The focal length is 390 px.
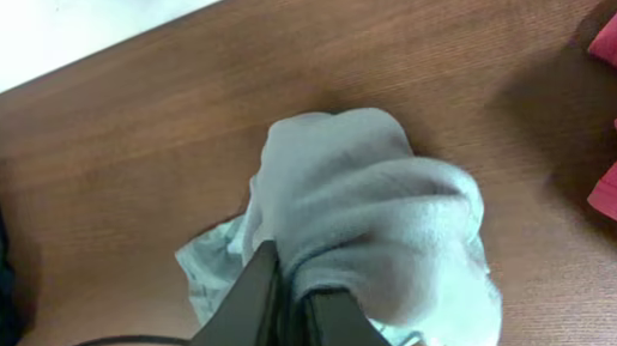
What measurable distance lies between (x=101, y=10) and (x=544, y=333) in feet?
1.700

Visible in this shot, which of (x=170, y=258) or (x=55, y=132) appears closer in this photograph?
(x=170, y=258)

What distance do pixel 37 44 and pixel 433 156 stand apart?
0.464 meters

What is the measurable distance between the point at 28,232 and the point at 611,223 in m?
0.683

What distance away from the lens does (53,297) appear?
1.712ft

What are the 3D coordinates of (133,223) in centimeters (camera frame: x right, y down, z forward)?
(-21.8, 6.3, 47.4)

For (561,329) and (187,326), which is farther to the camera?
(187,326)

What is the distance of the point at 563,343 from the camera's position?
324mm

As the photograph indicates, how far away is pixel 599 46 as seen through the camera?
30.7cm

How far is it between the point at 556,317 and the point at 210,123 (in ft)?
1.233

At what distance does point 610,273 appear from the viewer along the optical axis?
314 mm

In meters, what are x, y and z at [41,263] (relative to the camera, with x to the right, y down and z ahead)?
(-0.380, 0.130, 0.531)

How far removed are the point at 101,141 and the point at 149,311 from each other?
226mm

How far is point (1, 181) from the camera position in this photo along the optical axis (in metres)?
0.562

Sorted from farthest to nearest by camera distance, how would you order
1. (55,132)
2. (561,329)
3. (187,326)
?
(55,132)
(187,326)
(561,329)

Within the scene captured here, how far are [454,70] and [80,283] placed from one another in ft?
1.705

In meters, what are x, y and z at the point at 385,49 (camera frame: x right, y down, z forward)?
(0.073, -0.118, 0.373)

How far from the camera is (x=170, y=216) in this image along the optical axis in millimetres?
455

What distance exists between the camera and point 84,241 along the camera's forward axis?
50.3cm

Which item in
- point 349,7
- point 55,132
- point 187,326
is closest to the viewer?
point 349,7

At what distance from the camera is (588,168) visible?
319mm

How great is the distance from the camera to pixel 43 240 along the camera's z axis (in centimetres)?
52.9

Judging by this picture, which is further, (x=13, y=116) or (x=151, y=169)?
(x=13, y=116)
